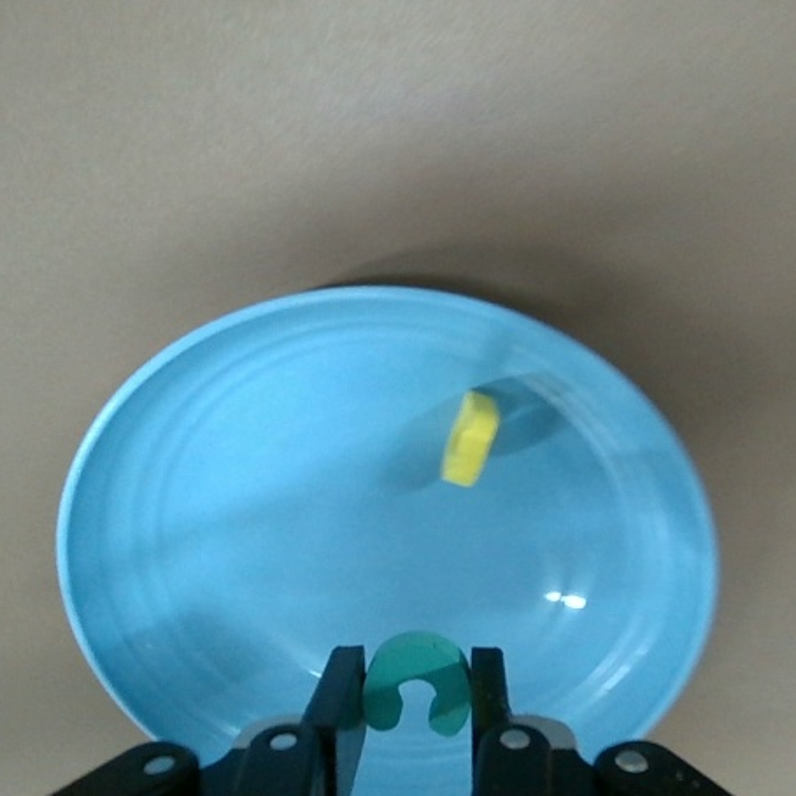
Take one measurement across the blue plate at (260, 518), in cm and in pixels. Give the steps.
Real size ≈ 18.8 cm
Edges: (58, 528), (708, 519)
Size in the image = sqrt((708 - 58)^2 + (528 - 519)^2) = 650 px
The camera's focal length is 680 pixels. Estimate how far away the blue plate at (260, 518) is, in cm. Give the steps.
Distance = focal length * real size / size in the image = 680 * 18.8 / 650 = 19.7 cm
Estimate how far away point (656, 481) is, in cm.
19.9
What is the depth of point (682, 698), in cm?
25.5
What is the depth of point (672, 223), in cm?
18.7
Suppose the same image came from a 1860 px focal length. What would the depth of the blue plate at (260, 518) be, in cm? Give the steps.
Distance = focal length * real size / size in the image = 1860 * 18.8 / 650 = 53.8 cm
